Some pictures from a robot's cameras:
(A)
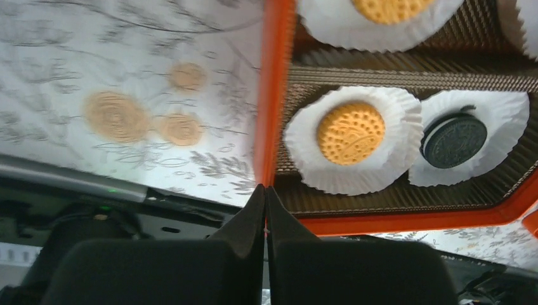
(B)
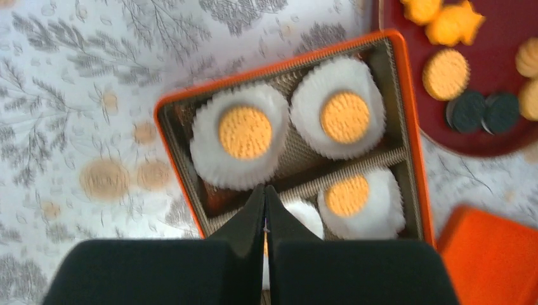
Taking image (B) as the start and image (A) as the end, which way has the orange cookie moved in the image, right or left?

right

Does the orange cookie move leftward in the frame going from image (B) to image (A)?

no

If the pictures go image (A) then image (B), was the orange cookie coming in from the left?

no

